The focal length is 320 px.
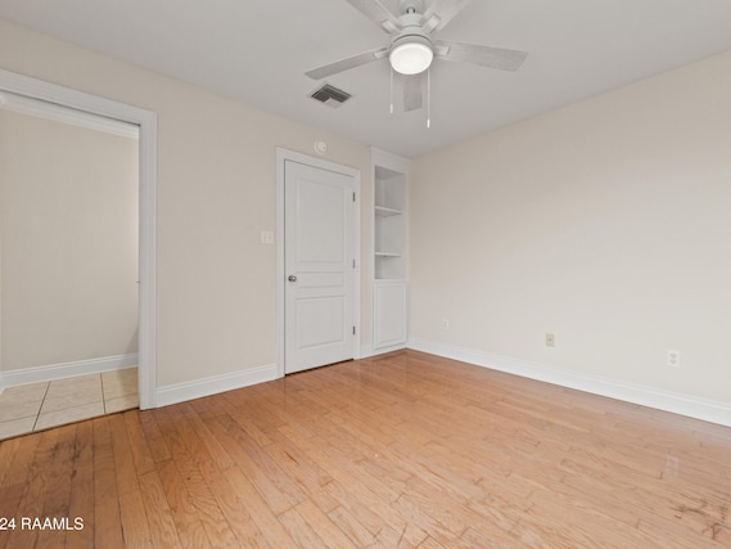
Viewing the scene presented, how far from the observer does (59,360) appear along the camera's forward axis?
3.13 metres

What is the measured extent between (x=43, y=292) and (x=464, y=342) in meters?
4.15

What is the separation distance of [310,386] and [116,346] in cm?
222

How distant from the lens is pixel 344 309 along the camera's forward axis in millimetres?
3515

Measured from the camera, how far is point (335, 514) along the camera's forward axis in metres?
1.32

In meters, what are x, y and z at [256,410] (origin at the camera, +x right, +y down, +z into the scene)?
(-0.77, 0.98, 2.32)

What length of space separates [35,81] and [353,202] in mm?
2445

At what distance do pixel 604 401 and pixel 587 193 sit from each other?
1.68 meters

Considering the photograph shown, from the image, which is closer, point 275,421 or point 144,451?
point 144,451

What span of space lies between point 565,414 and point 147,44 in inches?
146

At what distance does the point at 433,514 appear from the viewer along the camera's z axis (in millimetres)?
1301

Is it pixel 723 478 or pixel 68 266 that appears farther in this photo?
pixel 68 266

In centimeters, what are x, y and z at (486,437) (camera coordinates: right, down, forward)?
(74, 99, 189)

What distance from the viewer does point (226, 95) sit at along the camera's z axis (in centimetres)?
270

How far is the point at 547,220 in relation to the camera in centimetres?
283

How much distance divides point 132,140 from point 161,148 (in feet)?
5.12

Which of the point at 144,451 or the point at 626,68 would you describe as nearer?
the point at 144,451

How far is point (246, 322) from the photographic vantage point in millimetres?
2830

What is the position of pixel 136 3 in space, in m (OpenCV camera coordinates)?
(-1.22, -1.46, 1.77)

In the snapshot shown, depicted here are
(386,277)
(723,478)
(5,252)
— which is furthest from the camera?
(386,277)

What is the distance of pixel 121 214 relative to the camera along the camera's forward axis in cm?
348

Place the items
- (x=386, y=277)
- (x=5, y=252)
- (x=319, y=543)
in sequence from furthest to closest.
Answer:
(x=386, y=277) > (x=5, y=252) > (x=319, y=543)

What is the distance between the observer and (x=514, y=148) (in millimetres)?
3054
